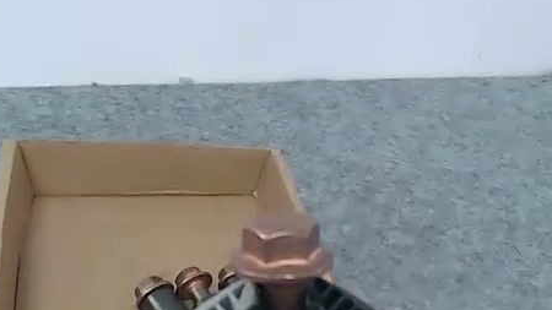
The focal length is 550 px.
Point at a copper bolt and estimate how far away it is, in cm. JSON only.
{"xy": [193, 282], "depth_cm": 28.6}
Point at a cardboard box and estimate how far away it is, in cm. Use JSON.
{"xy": [92, 217], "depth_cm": 32.0}
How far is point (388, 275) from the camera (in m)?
0.35
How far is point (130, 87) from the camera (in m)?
0.44
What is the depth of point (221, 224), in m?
0.34
